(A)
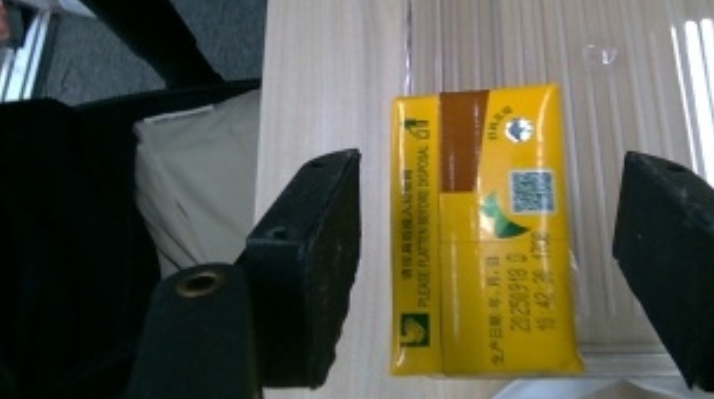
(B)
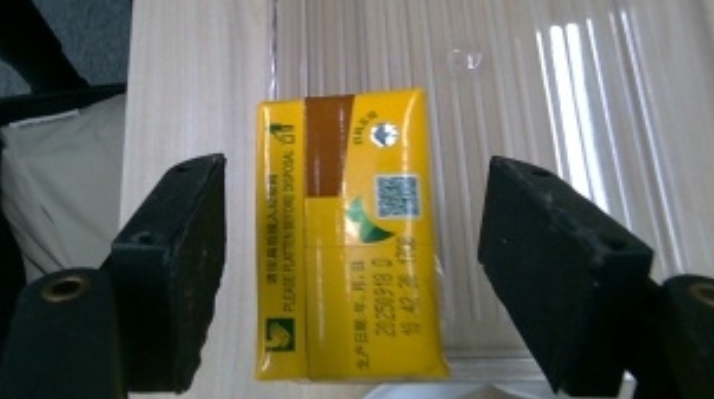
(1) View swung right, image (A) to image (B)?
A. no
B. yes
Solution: B
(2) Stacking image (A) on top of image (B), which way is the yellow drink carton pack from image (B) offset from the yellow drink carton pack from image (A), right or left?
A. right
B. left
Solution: B
